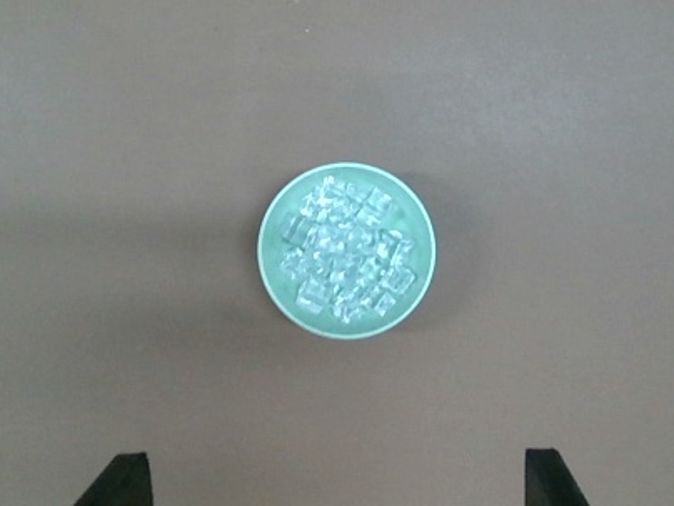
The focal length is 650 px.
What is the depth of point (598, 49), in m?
0.523
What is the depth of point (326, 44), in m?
0.523
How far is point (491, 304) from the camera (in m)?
0.547
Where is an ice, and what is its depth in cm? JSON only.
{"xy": [347, 249], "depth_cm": 52.2}
